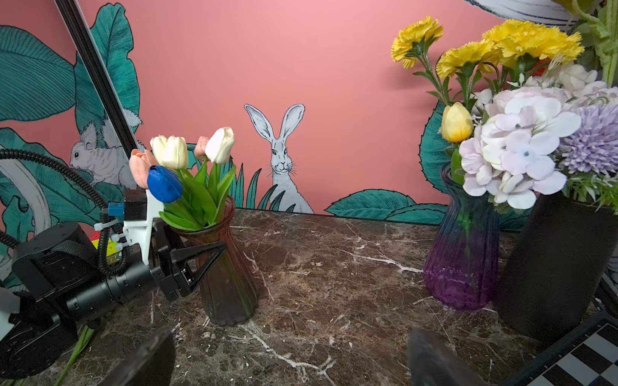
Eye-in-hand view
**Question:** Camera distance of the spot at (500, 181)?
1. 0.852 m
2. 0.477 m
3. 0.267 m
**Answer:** 3

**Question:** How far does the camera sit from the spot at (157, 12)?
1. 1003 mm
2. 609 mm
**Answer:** 2

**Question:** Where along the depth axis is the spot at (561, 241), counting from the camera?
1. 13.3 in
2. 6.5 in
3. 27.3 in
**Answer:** 1

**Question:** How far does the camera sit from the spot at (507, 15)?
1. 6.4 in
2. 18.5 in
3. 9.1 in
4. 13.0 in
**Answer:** 2

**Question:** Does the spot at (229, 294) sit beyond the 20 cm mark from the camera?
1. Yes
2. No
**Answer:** 1

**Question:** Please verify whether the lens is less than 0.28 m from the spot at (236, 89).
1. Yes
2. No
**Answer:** 2

